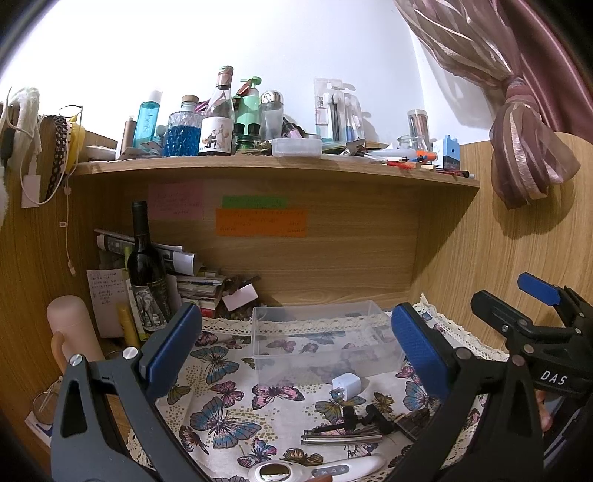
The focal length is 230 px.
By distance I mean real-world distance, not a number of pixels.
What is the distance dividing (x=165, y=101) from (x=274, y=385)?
660 mm

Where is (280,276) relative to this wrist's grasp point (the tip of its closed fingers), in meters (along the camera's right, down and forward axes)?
(-0.039, 0.050, 0.403)

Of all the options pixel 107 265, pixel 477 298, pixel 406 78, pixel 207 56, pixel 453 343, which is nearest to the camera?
pixel 477 298

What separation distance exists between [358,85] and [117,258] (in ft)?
2.303

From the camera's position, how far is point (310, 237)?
52.8cm

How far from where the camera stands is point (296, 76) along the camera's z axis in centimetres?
46.7

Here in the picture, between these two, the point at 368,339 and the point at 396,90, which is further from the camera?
the point at 396,90

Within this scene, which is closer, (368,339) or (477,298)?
(477,298)

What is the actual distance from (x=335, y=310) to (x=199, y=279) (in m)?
0.283

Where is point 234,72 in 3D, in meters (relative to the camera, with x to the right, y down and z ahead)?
(-0.157, -0.416, 0.441)

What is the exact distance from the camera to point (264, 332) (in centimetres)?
44.6

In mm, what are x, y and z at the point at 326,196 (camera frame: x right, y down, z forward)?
(68, -99, 516)

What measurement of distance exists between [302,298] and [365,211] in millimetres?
263

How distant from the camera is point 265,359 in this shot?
0.285 m

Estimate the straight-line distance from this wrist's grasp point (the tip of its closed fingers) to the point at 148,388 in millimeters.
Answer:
94

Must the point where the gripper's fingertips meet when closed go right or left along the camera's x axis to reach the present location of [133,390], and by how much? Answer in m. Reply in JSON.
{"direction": "left", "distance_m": 0.048}

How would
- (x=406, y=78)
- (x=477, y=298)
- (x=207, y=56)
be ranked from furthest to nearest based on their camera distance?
(x=406, y=78), (x=207, y=56), (x=477, y=298)

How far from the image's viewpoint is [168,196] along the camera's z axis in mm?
457

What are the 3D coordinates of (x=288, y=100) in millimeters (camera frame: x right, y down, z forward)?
(-21, -336, 478)

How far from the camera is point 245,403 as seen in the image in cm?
26.3

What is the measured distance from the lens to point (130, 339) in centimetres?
32.6

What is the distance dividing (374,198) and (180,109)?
0.464 m

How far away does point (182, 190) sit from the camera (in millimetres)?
460

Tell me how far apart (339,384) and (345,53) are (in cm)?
75.7

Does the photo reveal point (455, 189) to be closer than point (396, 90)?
Yes

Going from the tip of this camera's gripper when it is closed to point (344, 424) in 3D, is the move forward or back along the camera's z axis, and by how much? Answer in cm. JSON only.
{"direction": "forward", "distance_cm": 9.7}

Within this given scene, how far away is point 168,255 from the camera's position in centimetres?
36.5
